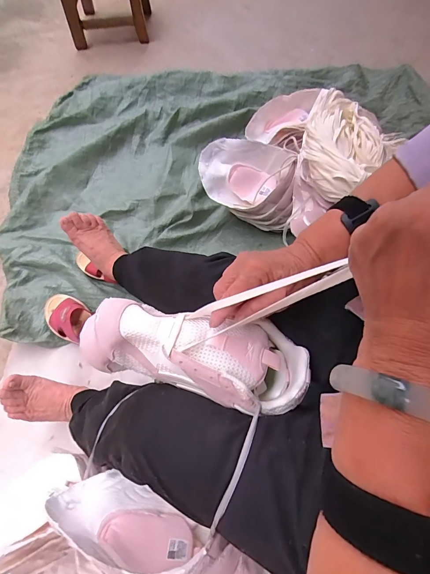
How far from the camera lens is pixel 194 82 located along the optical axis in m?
1.058

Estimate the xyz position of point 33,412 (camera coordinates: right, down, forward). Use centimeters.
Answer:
(-33.0, 22.9, 58.4)

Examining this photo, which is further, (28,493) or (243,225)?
(243,225)

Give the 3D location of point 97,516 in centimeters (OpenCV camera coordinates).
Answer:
(-15.7, 30.6, 43.0)

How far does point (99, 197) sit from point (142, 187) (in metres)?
0.122

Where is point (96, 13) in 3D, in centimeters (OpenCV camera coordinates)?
(-46.1, -106.6, 125.4)

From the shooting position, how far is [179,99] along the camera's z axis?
1.068 meters

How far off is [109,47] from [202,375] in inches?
52.29

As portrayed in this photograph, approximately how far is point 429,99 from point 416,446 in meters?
1.234

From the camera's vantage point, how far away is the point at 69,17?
1093 millimetres

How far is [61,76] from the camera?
113.4cm

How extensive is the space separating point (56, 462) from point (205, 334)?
0.440m

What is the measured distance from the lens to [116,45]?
3.836 ft

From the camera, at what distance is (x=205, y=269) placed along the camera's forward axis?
0.418 meters

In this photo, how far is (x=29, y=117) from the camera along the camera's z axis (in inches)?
41.66

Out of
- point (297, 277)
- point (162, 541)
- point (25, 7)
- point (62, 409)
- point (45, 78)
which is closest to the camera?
point (297, 277)

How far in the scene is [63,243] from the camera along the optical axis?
824mm

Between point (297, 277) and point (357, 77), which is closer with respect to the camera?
point (297, 277)

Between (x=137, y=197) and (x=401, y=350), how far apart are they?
83.9 centimetres

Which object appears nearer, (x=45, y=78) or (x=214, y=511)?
(x=214, y=511)

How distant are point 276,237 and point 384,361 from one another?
0.712 metres

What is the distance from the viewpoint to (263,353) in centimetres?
34.7

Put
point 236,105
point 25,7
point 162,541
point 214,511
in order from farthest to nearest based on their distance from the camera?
point 25,7 → point 236,105 → point 162,541 → point 214,511
